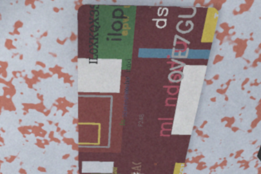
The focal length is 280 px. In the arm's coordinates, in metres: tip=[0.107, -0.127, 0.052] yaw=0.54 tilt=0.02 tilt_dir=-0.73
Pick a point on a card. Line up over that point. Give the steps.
Card: at (140, 86)
Going straight down, the gripper lands at: (114, 97)
Offset right in the picture ≈ 0.011 m
Offset up in the picture ≈ 0.006 m
Picture right, in the arm's axes = (cos(yaw), sin(yaw)) = (cos(0.54), sin(0.54)) = (0.858, 0.514)
Picture up, in the arm's axes = (-sin(yaw), cos(yaw)) = (-0.514, 0.858)
Move = offset right × picture right + offset up × picture up = 0.011 × (0.858, 0.514) + 0.006 × (-0.514, 0.858) = (0.006, 0.011) m
New position = tip + move = (0.107, -0.127) + (0.006, 0.011) = (0.113, -0.116) m
Length of the move = √(0.006² + 0.011²) = 0.013 m
Lined up before the move (within 0.02 m)? 0.013 < 0.02, so yes
